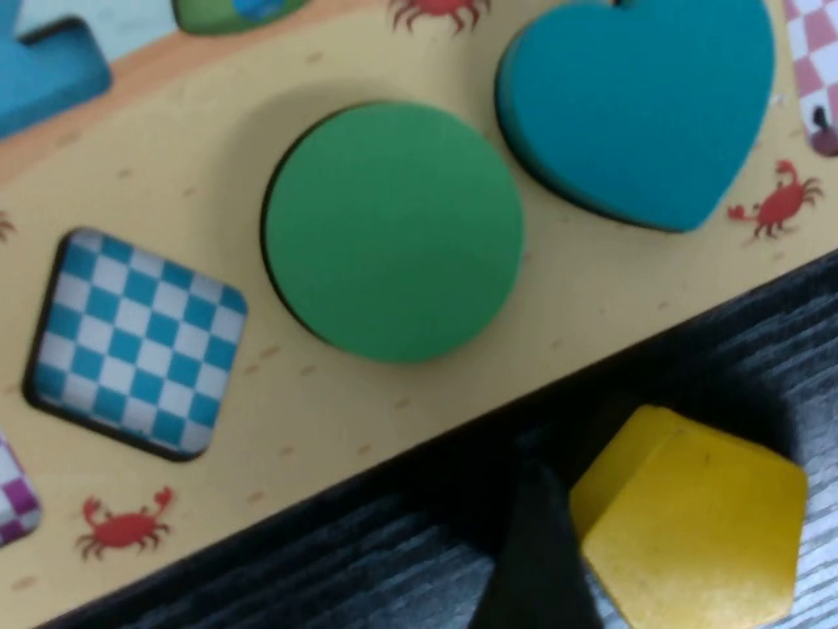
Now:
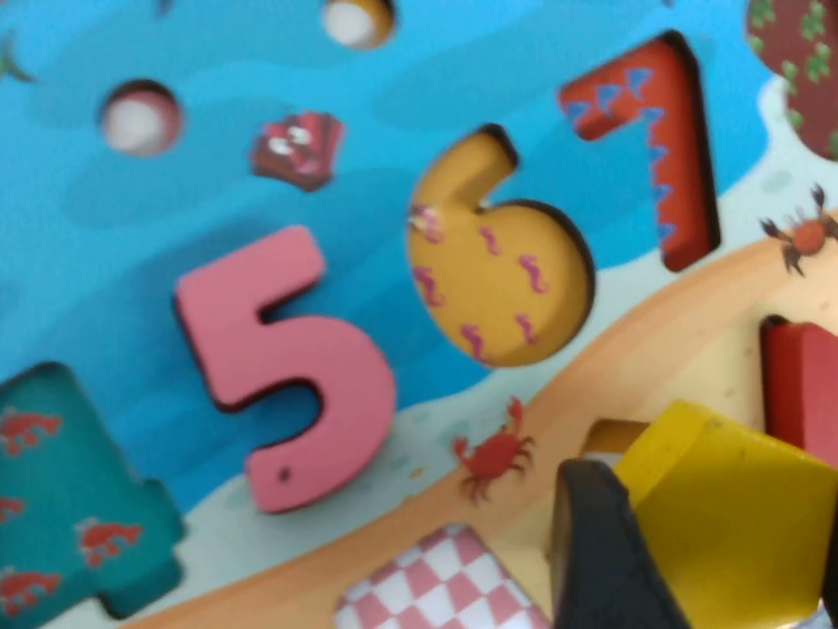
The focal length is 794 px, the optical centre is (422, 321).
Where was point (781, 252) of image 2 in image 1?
out of view
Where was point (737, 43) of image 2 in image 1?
out of view
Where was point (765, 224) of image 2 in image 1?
out of view
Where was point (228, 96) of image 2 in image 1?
out of view
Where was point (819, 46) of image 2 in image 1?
out of view
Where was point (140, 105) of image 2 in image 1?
out of view
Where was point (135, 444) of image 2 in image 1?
out of view
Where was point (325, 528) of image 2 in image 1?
out of view
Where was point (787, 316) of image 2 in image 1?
out of view
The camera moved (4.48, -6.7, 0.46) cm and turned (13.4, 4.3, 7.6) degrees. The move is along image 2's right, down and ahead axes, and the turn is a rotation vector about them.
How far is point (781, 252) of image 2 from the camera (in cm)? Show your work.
In image 1: out of view, so can't triangulate
Estimated depth ≈ 14.1 cm
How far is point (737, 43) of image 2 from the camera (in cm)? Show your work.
In image 1: out of view, so can't triangulate
Estimated depth ≈ 14.6 cm
